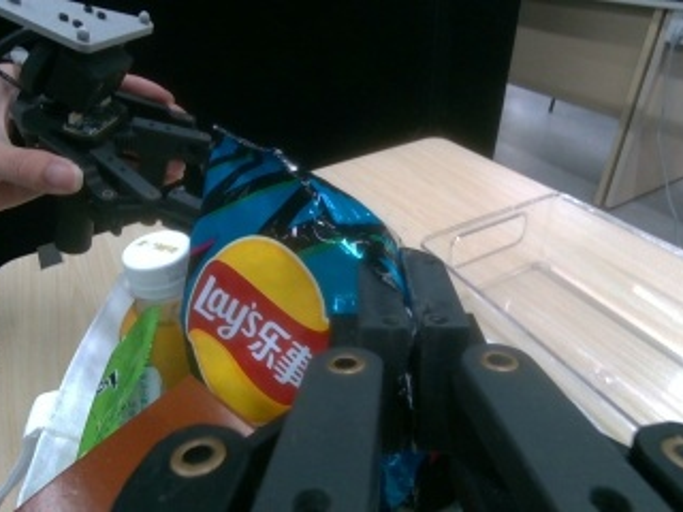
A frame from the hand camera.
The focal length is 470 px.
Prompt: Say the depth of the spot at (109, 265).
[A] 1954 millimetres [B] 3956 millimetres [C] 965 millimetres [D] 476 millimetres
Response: D

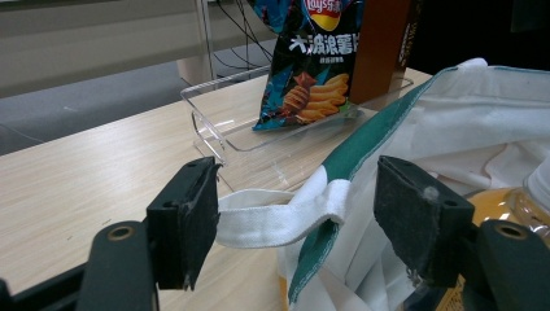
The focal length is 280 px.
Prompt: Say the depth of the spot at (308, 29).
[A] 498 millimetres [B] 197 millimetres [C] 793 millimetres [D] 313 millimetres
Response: D

